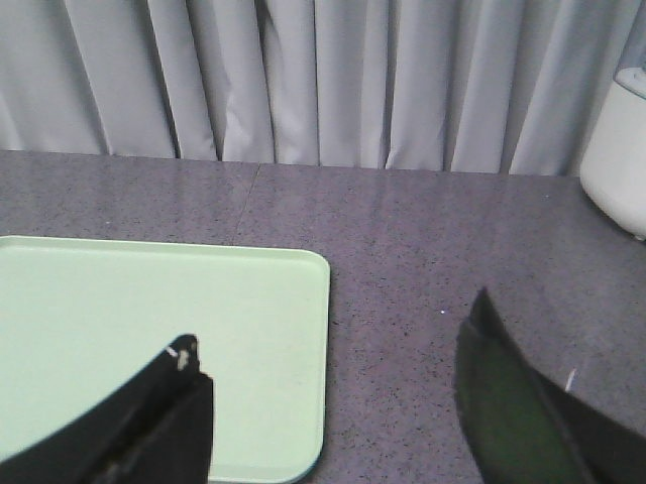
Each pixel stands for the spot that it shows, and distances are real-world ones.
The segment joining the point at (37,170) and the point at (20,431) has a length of 47.0 centimeters.
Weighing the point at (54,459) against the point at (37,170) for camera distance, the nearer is the point at (54,459).
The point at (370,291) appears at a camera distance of 50.3 centimeters.
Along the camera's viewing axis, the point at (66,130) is 76.1 centimeters out.
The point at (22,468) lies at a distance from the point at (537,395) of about 7.6 centimeters.
